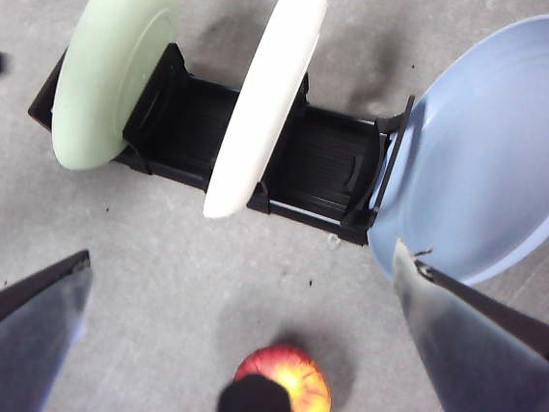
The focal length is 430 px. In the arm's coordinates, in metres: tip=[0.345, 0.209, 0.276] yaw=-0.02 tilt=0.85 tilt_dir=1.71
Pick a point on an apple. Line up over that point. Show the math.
Apple: at (298, 374)
Going straight down, the gripper lands at: (298, 348)
Gap right in the image ~ 0.003 m
Gap up in the image ~ -0.022 m
Image right, in the arm's axes = (cos(yaw), sin(yaw)) = (cos(-0.02), sin(-0.02)) = (1.000, -0.020)
Image up, in the arm's axes = (-sin(yaw), cos(yaw)) = (0.020, 1.000)
Move = gap right * image right + gap up * image up = 0.003 * (1.000, -0.020) + (-0.022) * (0.020, 1.000) = (0.003, -0.022) m
New position = tip + move = (0.345, 0.209) + (0.003, -0.022) = (0.348, 0.187) m
Distance to move = sqrt(0.003**2 + (-0.022)**2) = 0.022 m
Lined up before moving (within 0.02 m)? 0.022 >= 0.02, so no
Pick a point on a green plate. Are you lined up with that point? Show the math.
Green plate: at (114, 55)
Going straight down, the gripper lands at: (298, 348)
Gap right in the image ~ -0.112 m
Gap up in the image ~ 0.180 m
Image right, in the arm's axes = (cos(yaw), sin(yaw)) = (cos(-0.02), sin(-0.02)) = (1.000, -0.020)
Image up, in the arm's axes = (-sin(yaw), cos(yaw)) = (0.020, 1.000)
Move = gap right * image right + gap up * image up = -0.112 * (1.000, -0.020) + 0.180 * (0.020, 1.000) = (-0.108, 0.182) m
New position = tip + move = (0.345, 0.209) + (-0.108, 0.182) = (0.237, 0.391) m
Distance to move = sqrt((-0.108)**2 + 0.182**2) = 0.212 m
Lined up (within 0.02 m)? 0.212 >= 0.02, so no
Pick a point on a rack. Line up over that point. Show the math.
Rack: at (191, 131)
Going straight down, the gripper lands at: (298, 348)
Gap right in the image ~ -0.099 m
Gap up in the image ~ 0.206 m
Image right, in the arm's axes = (cos(yaw), sin(yaw)) = (cos(-0.02), sin(-0.02)) = (1.000, -0.020)
Image up, in the arm's axes = (-sin(yaw), cos(yaw)) = (0.020, 1.000)
Move = gap right * image right + gap up * image up = -0.099 * (1.000, -0.020) + 0.206 * (0.020, 1.000) = (-0.095, 0.208) m
New position = tip + move = (0.345, 0.209) + (-0.095, 0.208) = (0.250, 0.417) m
Distance to move = sqrt((-0.095)**2 + 0.208**2) = 0.229 m
Lined up before moving (within 0.02 m)? 0.229 >= 0.02, so no
